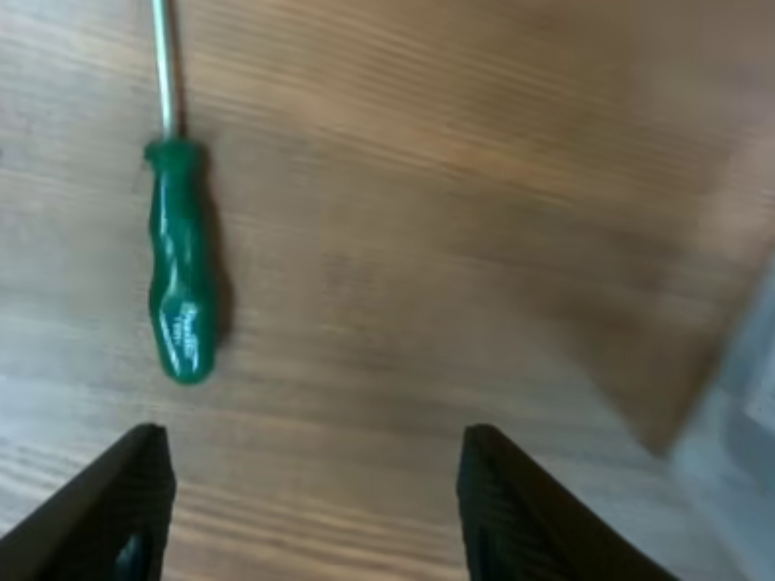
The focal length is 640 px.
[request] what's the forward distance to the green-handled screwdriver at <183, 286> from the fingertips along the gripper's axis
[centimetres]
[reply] Approximately 8.3cm.
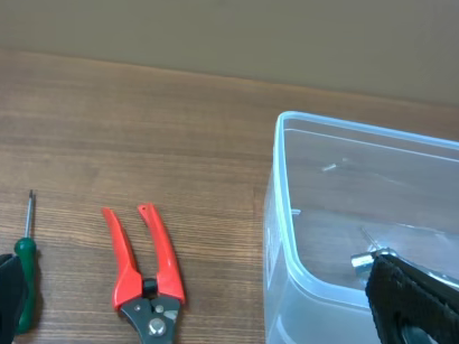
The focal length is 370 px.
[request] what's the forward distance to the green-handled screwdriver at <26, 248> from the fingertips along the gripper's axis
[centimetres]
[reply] Approximately 14.1cm.
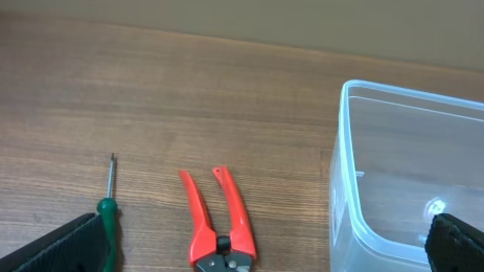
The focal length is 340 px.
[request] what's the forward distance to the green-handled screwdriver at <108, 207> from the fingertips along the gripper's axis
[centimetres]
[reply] Approximately 14.1cm.
